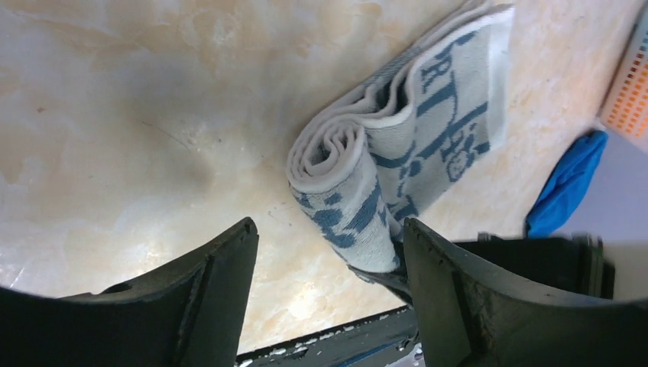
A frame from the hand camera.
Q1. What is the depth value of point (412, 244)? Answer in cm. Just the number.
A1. 13.5

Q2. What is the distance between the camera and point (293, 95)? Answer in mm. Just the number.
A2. 163

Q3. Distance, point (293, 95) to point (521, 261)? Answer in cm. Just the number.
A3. 14.0

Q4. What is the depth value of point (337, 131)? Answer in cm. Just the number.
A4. 16.6

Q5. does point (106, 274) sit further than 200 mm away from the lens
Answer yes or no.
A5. No

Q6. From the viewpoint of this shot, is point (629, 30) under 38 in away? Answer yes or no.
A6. Yes

